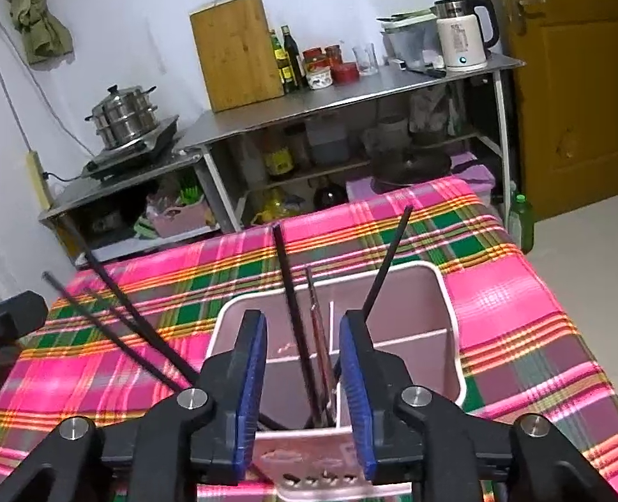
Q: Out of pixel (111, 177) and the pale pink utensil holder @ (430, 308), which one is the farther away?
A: pixel (111, 177)
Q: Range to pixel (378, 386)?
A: roughly 8.7 centimeters
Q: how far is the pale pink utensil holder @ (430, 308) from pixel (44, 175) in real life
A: roughly 156.5 centimeters
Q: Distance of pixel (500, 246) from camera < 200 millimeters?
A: no
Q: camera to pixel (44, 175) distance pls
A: roughly 128.6 centimeters
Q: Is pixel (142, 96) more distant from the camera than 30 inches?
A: yes
